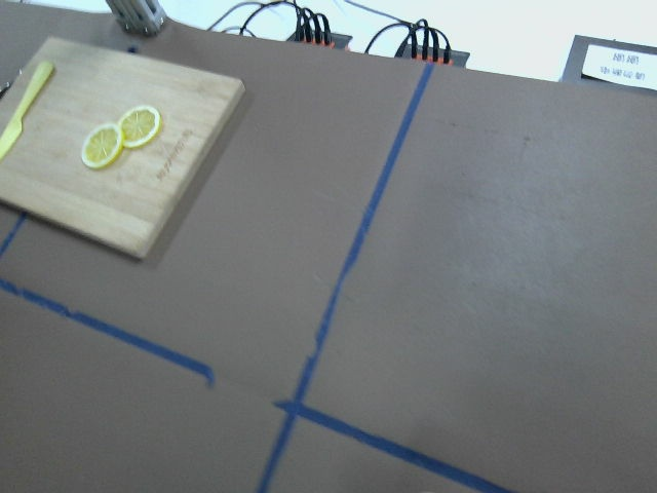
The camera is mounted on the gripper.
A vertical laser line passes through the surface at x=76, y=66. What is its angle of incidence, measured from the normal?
1°.

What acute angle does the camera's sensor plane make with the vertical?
63°.

